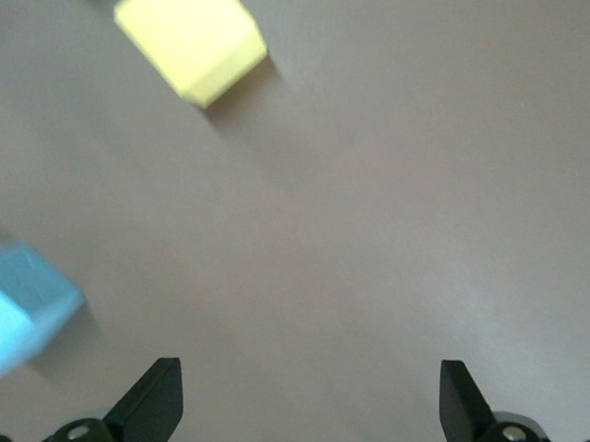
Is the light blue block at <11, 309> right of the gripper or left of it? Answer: Left.
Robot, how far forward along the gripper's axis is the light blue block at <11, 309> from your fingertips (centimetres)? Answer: Roughly 11.3 centimetres.
